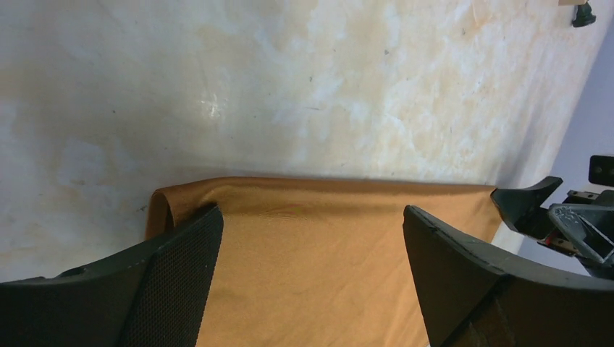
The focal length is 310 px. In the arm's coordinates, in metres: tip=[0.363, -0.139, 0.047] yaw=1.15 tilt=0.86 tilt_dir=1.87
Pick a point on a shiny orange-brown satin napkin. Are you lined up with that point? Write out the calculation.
Shiny orange-brown satin napkin: pixel (312, 285)
Where the gripper would land if it went straight down: (276, 195)
Gap right in the image: about 0.034 m
Gap up in the image: about -0.084 m
Image right, in the arm's axes = (cos(yaw), sin(yaw)) = (cos(1.15), sin(1.15)) = (0.408, 0.913)
Image up, in the arm's axes = (-sin(yaw), cos(yaw)) = (-0.913, 0.408)
Move = gap right * image right + gap up * image up = 0.034 * (0.408, 0.913) + (-0.084) * (-0.913, 0.408) = (0.091, -0.003) m
New position = tip + move = (0.363, -0.139) + (0.091, -0.003) = (0.454, -0.142) m
Length of the move = sqrt(0.091^2 + (-0.003)^2) = 0.091 m
Lined up (within 0.02 m)? 0.091 >= 0.02, so no
